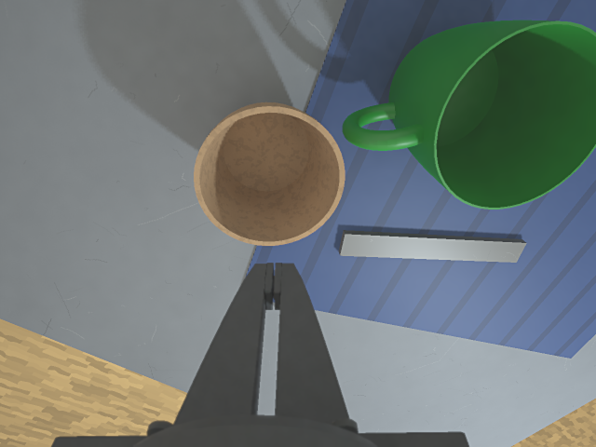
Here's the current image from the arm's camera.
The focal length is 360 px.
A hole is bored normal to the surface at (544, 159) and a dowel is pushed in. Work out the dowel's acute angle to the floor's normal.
89 degrees
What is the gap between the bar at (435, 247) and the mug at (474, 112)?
7 centimeters
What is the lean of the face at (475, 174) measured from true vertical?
3 degrees
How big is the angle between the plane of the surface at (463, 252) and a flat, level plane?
0 degrees
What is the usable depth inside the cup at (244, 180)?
5 centimeters
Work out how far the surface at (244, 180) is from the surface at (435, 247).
17 centimeters
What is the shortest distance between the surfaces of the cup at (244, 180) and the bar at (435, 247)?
6 centimeters
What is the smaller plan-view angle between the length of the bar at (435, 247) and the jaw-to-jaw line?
8 degrees
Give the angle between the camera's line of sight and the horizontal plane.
59 degrees
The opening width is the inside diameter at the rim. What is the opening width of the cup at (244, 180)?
8 centimeters
